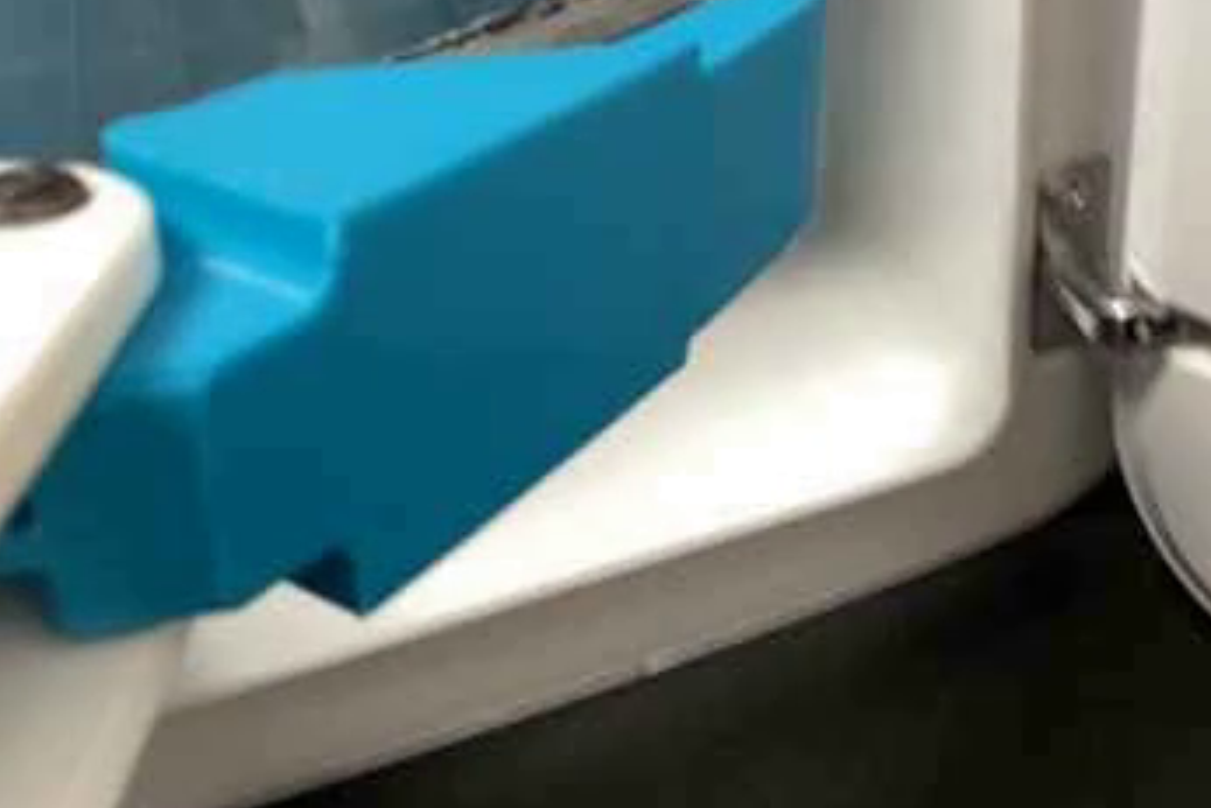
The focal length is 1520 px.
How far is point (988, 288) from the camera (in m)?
0.233
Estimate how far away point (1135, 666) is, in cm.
24.1
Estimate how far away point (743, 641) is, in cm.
24.9
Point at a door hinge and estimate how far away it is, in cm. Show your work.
Pixel: (1100, 309)
Edge pixels: (1107, 351), (1112, 162)
Size in pixels = sqrt((1112 - 1107)**2 + (351 - 162)**2) = 189 px
True size ~ 2.8 cm
Depth = focal length * true size / size in pixels = 1520 * 2.8 / 189 = 22.5 cm
